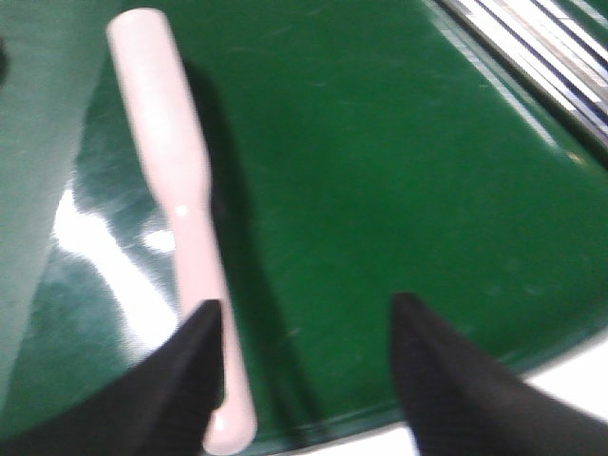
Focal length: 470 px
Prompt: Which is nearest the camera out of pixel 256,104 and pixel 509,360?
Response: Pixel 509,360

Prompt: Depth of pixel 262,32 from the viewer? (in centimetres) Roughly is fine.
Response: ~39 cm

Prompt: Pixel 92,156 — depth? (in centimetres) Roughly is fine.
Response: ~34 cm

